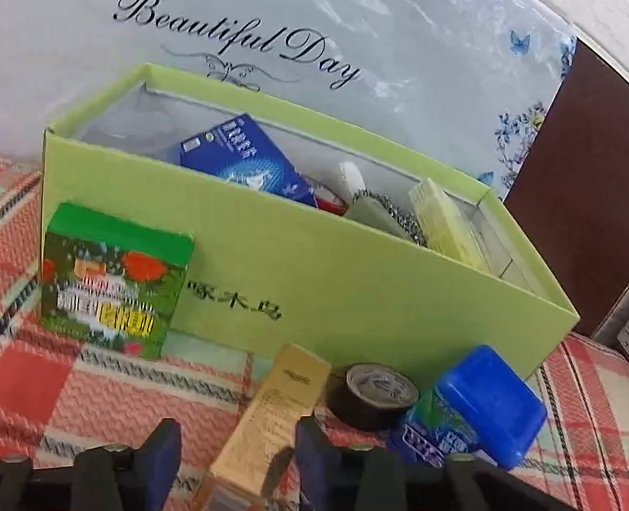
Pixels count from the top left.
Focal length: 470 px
* **viewer distance to the point at (397, 381):** 23.3 cm
* **the point at (186, 413) camera range:** 18.8 cm
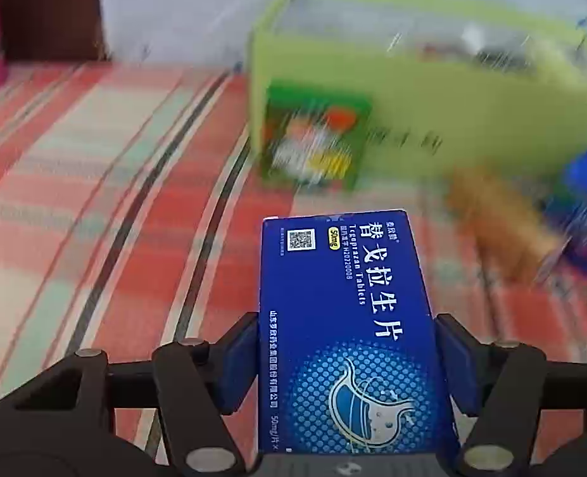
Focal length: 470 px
* **viewer distance to the point at (192, 387):** 8.5 cm
* **the point at (586, 340) camera range:** 21.4 cm
